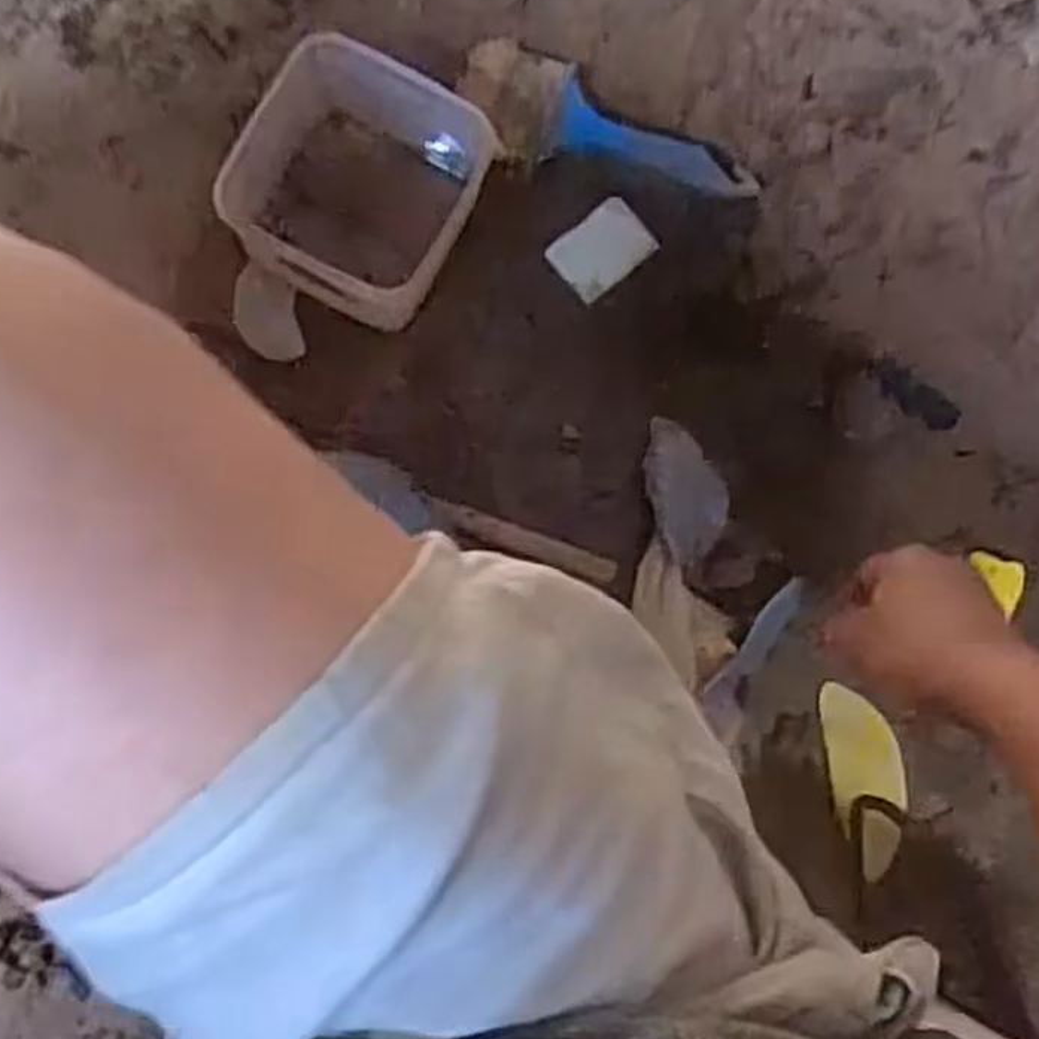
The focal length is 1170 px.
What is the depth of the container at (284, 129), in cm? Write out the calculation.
Opposite edges: (411, 67), (293, 289)
True size parallel to the image plane ≈ 15.6 cm
Size in the image = sqrt((411 - 293)^2 + (289 - 67)^2) = 251 px
Distance from the camera = focal length * true size / size in the image = 1170 * 15.6 / 251 = 72.7 cm
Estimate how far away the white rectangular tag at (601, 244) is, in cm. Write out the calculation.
Opposite edges: (560, 278), (637, 215)
True size parallel to the image plane ≈ 6.5 cm
Size in the image = sqrt((637 - 560)^2 + (278 - 215)^2) = 99 px
Distance from the camera = focal length * true size / size in the image = 1170 * 6.5 / 99 = 76.8 cm
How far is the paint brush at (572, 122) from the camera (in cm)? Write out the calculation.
Opposite edges: (460, 75), (758, 196)
True size parallel to the image plane ≈ 20.7 cm
Size in the image = sqrt((758 - 460)^2 + (196 - 75)^2) = 322 px
Distance from the camera = focal length * true size / size in the image = 1170 * 20.7 / 322 = 75.2 cm
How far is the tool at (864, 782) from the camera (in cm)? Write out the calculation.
Opposite edges: (845, 685), (875, 883)
True size parallel to the image plane ≈ 13.0 cm
Size in the image = sqrt((875 - 845)^2 + (883 - 685)^2) = 200 px
Distance from the camera = focal length * true size / size in the image = 1170 * 13.0 / 200 = 76.0 cm
